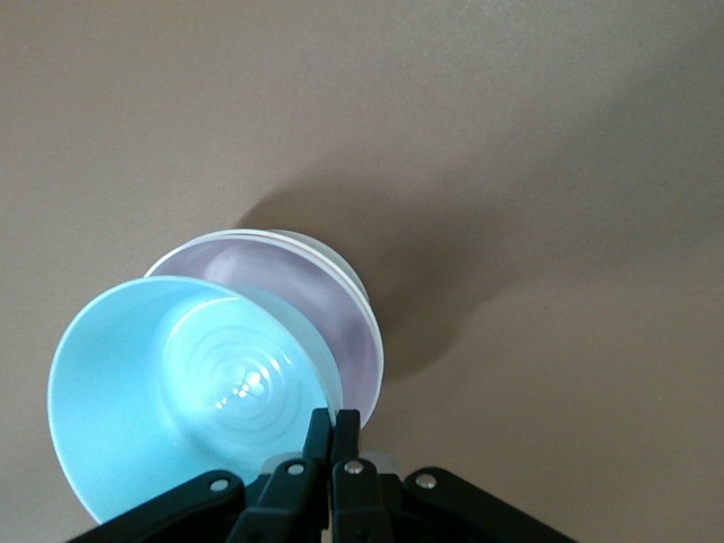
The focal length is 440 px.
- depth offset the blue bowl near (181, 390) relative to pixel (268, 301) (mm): 40
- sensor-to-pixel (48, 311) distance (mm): 245
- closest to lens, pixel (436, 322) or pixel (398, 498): pixel (398, 498)
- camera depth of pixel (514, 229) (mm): 211
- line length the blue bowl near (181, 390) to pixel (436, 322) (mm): 126
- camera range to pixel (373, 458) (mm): 232
